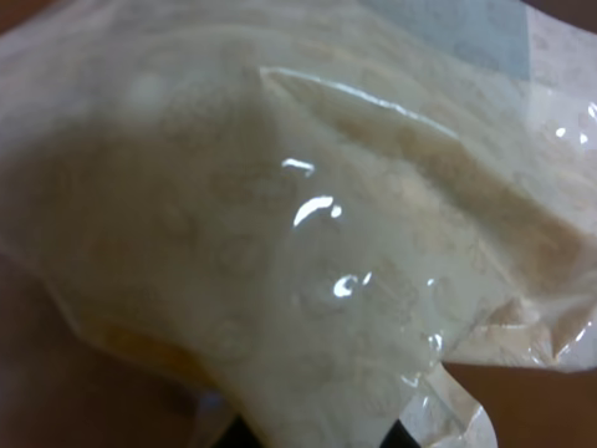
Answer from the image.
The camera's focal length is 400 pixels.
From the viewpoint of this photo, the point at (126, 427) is 19.3 cm away.
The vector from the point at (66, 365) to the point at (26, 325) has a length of 2.5 cm.
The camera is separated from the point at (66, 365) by 18.8 cm.
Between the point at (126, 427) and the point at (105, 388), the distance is 2.1 cm.
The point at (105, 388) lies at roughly 19.3 cm from the camera.
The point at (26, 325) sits 18.5 cm from the camera.
